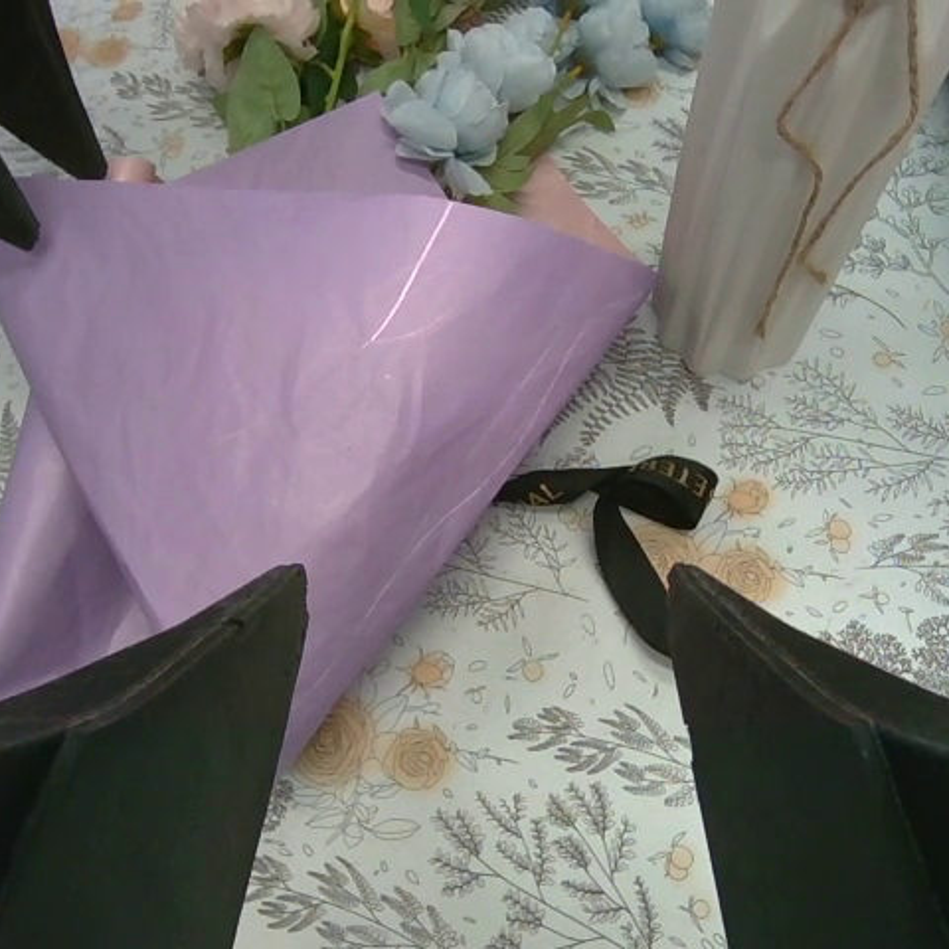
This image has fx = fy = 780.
Suppose you tipped the photo onto its side so its top edge faced right. Which of the green stem seen at 346,30 or the black ribbon seen at 669,489 would sit nearer the right edge?
Answer: the green stem
If the picture were mirrored vertically, on which side of the black ribbon seen at 669,489 would the green stem seen at 346,30 show up, left or right?
Answer: left
Which of the green stem seen at 346,30 or the black ribbon seen at 669,489 would a right-to-left scan of the image pass over first?
Answer: the black ribbon
